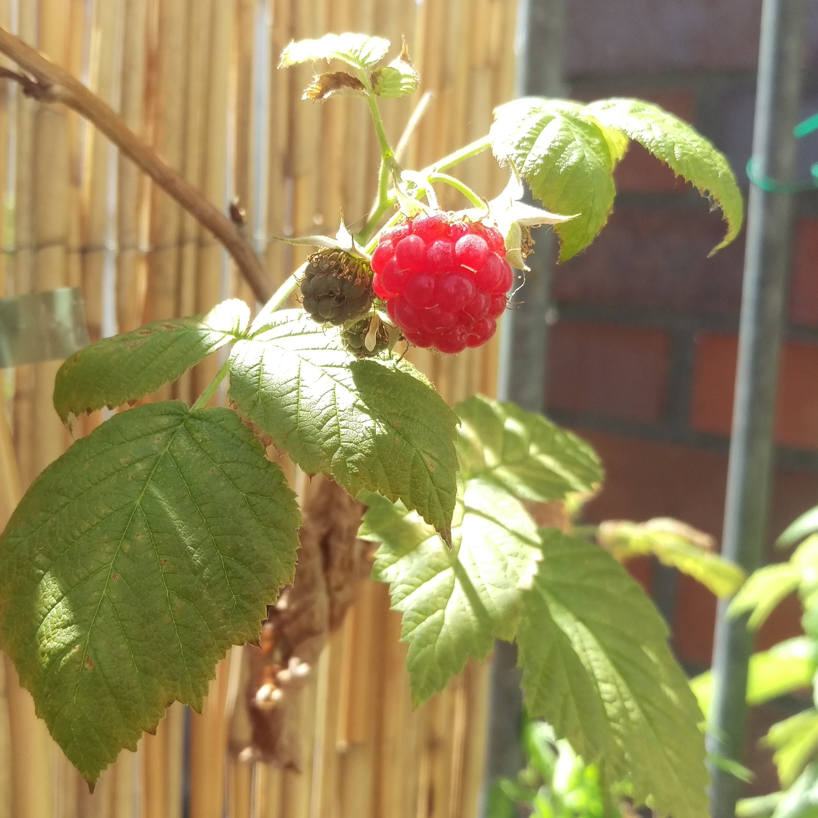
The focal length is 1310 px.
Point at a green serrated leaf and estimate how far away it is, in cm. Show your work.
Position in the image: (139, 569)
Edges: (49, 731), (232, 414)
Size in pixels = sqrt((232 - 49)**2 + (731 - 414)**2) = 366 px
True size ~ 5.2 cm
Depth = focal length * true size / size in pixels = 1310 * 5.2 / 366 = 18.6 cm
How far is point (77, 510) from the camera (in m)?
0.19
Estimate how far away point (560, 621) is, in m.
0.24
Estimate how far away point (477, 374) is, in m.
0.33
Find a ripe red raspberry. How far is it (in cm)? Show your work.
Position in the image: (442, 280)
Edges: (402, 224), (487, 338)
Size in pixels = sqrt((487 - 402)**2 + (338 - 224)**2) = 142 px
True size ~ 2.0 cm
Depth = focal length * true size / size in pixels = 1310 * 2.0 / 142 = 18.5 cm
